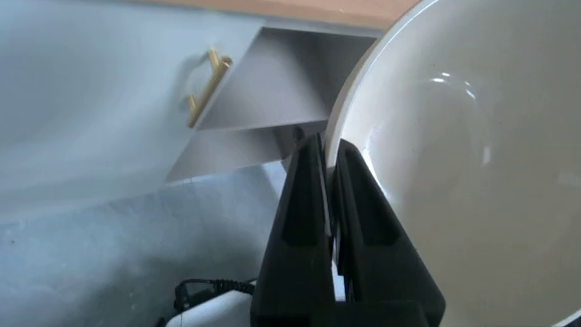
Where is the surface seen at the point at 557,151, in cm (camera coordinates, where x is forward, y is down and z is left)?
(15.0, -0.6, -12.7)

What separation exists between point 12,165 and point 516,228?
0.482 meters

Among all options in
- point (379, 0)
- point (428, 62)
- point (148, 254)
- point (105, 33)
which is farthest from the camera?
point (148, 254)

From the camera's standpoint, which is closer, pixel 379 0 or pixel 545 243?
pixel 545 243

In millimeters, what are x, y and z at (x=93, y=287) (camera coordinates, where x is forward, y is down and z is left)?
(795, 298, 475)

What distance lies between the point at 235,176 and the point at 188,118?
580 mm

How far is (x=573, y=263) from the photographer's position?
0.459 feet

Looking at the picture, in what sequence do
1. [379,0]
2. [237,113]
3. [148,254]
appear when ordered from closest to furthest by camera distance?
[379,0]
[237,113]
[148,254]

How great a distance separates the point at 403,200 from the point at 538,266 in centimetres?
6.7

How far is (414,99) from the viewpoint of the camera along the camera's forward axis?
153 mm

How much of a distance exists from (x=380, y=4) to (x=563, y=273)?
310 millimetres

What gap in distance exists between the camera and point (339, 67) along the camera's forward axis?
0.753m

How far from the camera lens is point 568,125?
14.6 cm

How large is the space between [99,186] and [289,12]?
0.478 m

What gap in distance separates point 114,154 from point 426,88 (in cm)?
44.0

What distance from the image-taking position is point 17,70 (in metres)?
0.251

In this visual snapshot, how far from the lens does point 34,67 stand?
0.837ft

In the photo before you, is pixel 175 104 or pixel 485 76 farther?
pixel 175 104

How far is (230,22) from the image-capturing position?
0.296 meters

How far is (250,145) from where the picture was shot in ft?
3.090

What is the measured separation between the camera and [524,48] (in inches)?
5.46

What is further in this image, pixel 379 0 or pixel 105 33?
pixel 379 0

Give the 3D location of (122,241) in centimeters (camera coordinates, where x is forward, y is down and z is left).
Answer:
(84.6, 20.1, 43.2)
